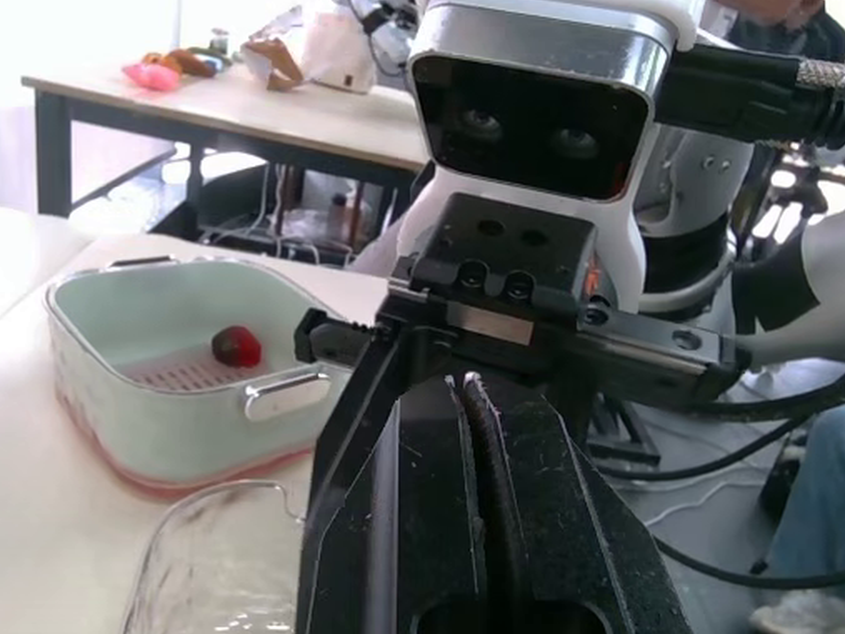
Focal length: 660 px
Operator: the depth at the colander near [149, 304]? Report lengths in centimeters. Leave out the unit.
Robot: 42.9
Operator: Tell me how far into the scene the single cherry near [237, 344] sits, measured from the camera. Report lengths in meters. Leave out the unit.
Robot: 0.437
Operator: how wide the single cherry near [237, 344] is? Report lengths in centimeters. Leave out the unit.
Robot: 3.2
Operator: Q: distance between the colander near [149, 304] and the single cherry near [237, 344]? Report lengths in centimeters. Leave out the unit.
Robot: 6.3
